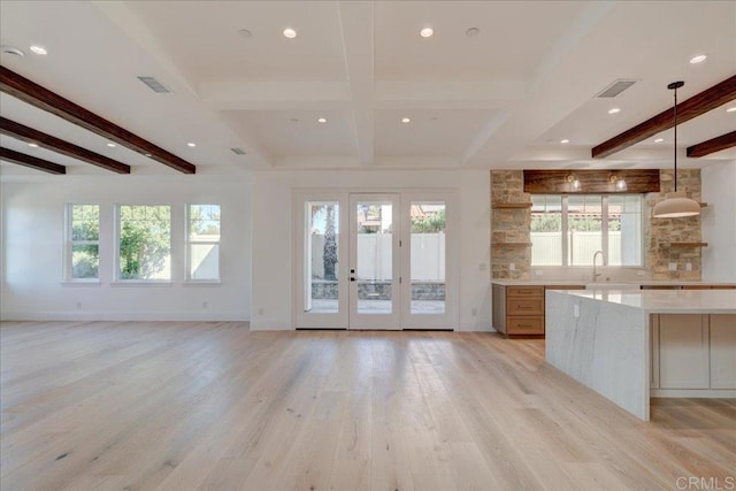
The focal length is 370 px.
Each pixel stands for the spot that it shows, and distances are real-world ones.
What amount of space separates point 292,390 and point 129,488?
159cm

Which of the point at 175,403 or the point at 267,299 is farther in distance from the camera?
the point at 267,299

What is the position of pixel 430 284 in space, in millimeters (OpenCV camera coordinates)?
(1091, 681, 6398)

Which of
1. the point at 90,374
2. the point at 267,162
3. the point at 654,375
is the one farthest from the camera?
the point at 267,162

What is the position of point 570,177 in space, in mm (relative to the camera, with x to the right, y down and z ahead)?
(3481, -1164, 6305)

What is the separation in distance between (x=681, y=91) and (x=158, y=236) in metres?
8.42

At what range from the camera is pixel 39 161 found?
6.36m

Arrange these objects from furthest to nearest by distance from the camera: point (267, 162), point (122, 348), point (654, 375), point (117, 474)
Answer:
point (267, 162), point (122, 348), point (654, 375), point (117, 474)

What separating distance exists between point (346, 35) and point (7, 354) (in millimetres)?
5869

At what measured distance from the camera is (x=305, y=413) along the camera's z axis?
9.84ft

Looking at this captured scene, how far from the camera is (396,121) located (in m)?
4.51

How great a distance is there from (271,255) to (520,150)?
4311 millimetres

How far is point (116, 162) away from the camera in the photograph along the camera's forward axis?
21.1 ft

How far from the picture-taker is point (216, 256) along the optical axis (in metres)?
7.46

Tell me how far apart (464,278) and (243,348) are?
3.70 m

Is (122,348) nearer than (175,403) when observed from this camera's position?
No

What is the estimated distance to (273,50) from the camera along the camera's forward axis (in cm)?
303

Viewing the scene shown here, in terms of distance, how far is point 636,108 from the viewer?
13.4ft

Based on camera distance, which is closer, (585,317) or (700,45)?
(700,45)

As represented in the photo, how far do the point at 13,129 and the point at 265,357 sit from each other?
4.23 meters

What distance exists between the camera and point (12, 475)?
2170 millimetres

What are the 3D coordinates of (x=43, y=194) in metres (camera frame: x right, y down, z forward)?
(-6.59, -1.03, 7.46)

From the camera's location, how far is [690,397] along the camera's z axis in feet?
10.7
